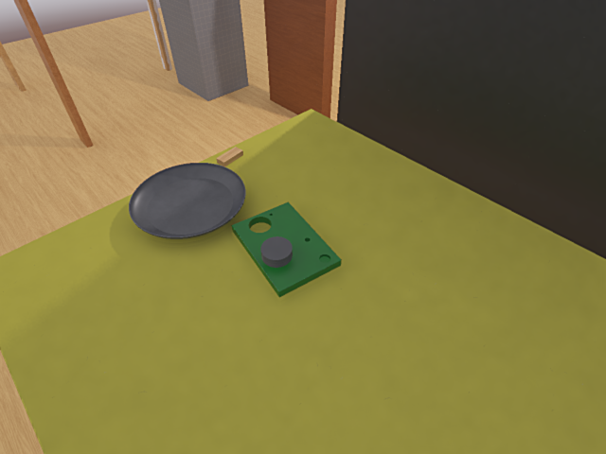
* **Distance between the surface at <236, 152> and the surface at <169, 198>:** 0.189 meters
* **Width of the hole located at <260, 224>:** 0.042 meters
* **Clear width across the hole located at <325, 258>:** 0.020 meters
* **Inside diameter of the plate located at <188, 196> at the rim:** 0.217 meters
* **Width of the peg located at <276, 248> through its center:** 0.052 meters
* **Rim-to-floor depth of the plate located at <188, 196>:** 0.021 meters
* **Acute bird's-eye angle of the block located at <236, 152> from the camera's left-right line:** 51 deg
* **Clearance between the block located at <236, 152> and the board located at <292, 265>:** 0.191 meters
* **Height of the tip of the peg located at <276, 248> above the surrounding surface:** 0.019 meters
